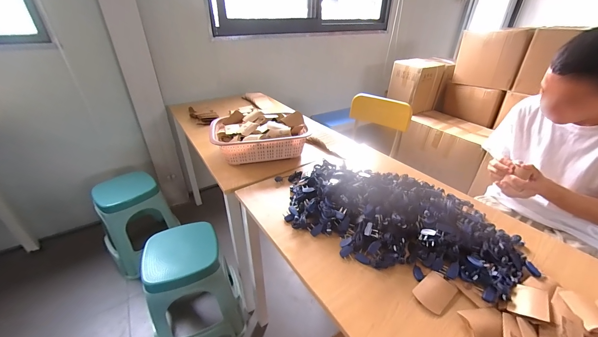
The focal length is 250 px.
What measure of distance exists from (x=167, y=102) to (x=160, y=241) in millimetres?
1202

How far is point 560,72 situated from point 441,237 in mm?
596

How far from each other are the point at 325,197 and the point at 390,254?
0.729 ft

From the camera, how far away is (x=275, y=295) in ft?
4.37

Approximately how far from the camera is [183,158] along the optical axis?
205.2cm

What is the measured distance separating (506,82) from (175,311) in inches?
103.19

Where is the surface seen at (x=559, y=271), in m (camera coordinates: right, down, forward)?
(0.587, 0.232, 0.570)

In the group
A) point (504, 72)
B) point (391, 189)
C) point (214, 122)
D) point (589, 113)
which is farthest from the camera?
point (504, 72)

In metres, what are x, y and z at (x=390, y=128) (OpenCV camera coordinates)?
(0.578, -0.254, 1.603)

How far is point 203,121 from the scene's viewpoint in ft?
4.73

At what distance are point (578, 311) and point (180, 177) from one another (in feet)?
7.50

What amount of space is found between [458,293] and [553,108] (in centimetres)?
66.4

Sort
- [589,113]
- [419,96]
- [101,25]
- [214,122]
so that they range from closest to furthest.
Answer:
[589,113]
[214,122]
[101,25]
[419,96]

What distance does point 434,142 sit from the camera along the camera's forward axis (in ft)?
6.65

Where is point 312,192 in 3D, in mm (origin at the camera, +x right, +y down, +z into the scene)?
(38, 69, 744)

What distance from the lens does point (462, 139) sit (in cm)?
182.4

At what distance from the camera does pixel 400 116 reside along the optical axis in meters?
1.52

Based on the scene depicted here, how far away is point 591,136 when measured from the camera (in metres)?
0.81

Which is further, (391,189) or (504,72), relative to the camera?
(504,72)

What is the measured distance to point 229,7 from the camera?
5.906 feet

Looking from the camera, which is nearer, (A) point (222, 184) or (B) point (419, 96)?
(A) point (222, 184)

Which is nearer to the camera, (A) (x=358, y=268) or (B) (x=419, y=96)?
(A) (x=358, y=268)

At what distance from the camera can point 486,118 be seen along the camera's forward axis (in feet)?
6.54
